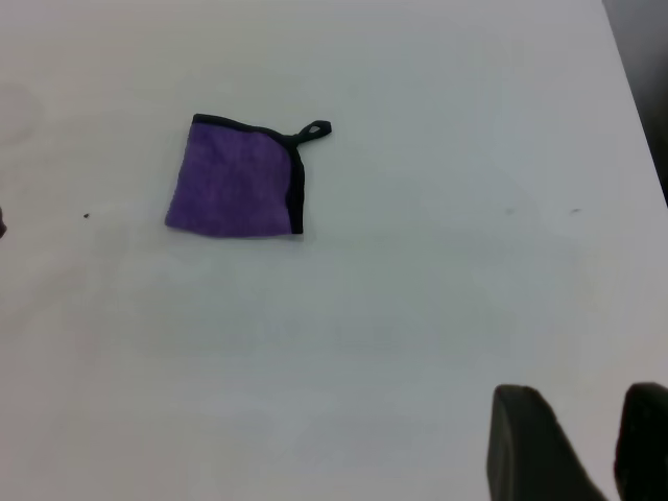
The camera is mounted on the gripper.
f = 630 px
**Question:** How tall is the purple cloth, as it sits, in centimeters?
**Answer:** 1.9

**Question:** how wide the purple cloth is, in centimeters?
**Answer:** 9.6

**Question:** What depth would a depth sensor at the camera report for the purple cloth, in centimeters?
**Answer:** 56.4

